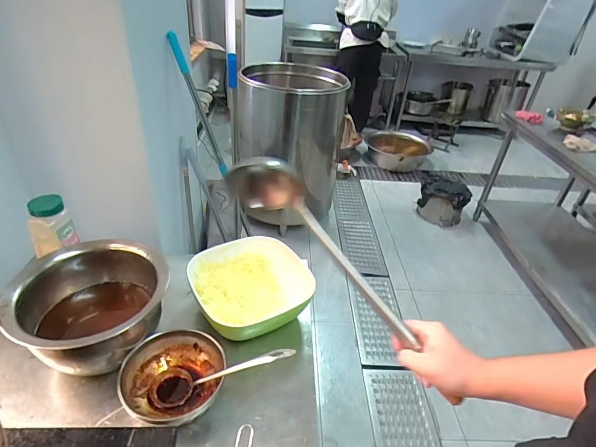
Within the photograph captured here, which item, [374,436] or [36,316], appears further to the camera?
[374,436]

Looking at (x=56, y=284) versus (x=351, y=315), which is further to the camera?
(x=351, y=315)

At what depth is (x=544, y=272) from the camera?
2172 millimetres

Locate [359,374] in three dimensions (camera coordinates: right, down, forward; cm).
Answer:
(27.4, 67.1, 169.1)

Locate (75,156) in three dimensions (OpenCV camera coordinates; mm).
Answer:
(-663, -199, 1131)

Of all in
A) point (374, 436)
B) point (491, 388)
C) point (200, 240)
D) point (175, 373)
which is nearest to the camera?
point (491, 388)

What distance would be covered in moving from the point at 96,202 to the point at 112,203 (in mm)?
51

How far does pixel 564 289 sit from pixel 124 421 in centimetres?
230.7

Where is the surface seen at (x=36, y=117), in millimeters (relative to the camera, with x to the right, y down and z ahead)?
(-689, -280, 1001)

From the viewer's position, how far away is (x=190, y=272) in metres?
0.838

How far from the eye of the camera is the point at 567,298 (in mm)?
2084

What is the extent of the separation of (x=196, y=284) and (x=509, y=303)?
6.580ft

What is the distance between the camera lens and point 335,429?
1.457 meters

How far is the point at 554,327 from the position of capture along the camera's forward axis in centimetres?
203.7

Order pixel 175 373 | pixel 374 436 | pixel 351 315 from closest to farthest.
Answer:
pixel 175 373
pixel 374 436
pixel 351 315

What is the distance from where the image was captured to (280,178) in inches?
20.91

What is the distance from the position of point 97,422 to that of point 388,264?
2010 millimetres

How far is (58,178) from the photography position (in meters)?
1.161

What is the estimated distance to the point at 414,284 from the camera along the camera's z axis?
227.5 centimetres

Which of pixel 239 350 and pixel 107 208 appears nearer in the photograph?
pixel 239 350

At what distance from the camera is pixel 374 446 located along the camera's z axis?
4.666 ft

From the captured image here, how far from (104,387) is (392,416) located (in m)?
1.206

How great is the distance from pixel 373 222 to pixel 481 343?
116.5 centimetres
